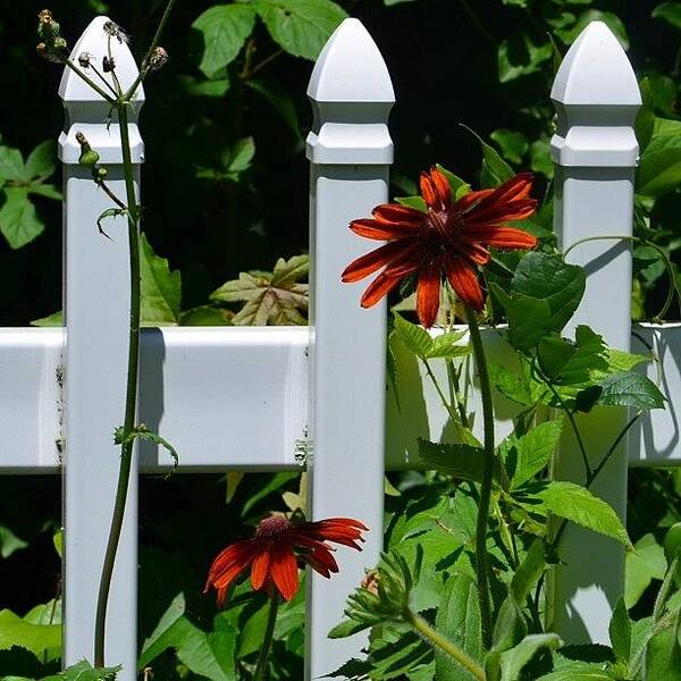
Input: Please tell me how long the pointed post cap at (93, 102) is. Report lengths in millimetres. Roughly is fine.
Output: I'd put the pointed post cap at (93, 102) at 74 millimetres.
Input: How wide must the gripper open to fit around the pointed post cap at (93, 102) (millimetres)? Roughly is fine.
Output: The pointed post cap at (93, 102): about 43 millimetres.
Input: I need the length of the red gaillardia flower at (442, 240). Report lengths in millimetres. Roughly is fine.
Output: Best guess, 92 millimetres.
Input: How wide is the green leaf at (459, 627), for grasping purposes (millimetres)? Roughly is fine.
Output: 22 millimetres
